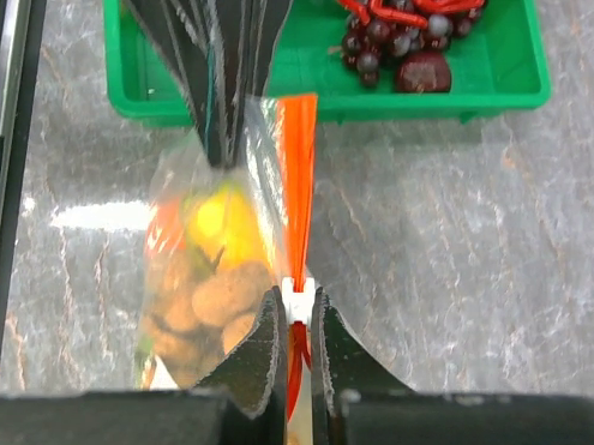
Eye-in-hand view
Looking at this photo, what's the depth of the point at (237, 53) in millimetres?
Around 132 mm

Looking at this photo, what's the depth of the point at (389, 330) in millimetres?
Around 412 mm

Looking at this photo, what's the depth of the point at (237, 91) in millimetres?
Around 139 mm

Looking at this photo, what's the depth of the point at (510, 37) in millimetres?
Around 446 mm

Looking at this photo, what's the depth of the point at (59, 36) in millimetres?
Around 410 mm

